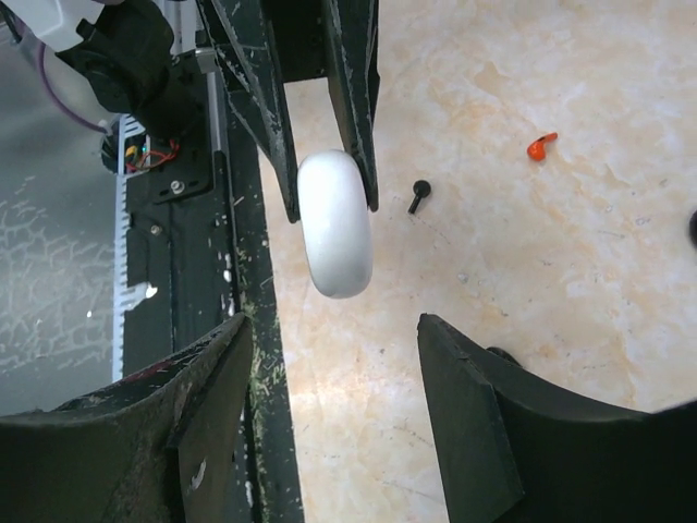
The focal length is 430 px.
Next, the distance between point [36, 320] and point [317, 379]. Answer in cm. Just the number.
31.3
is point [405, 105] further away than 60 cm from cam
No
What's the range from the camera to point [278, 163], in cm? Just the number.
14.1
For my depth test, please say which of point [317, 379] and point [650, 466] is the farther object.
point [317, 379]
How far is it from point [94, 98] over to point [278, 163], in cm? Just the number.
53.0
Camera distance of point [94, 98], in cm? Just the number.
53.9
What distance separates point [403, 45] from the camera, in cm? Just the number.
44.7
Work out how far point [36, 320] is from the camera's viewpoint. Answer in cm. Just the number.
44.0
